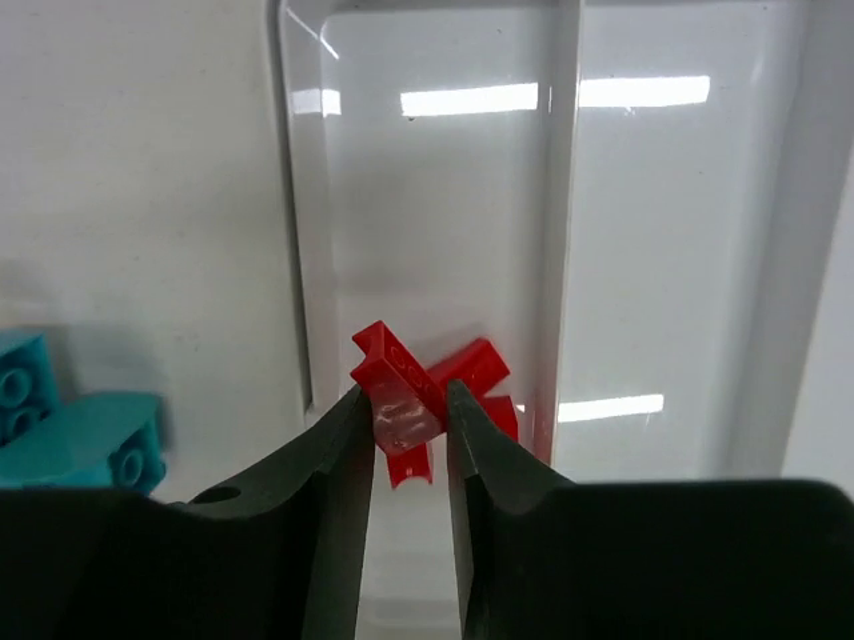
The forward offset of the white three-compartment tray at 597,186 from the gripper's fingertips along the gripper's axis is 7.3cm.
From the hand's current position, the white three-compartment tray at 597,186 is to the right.
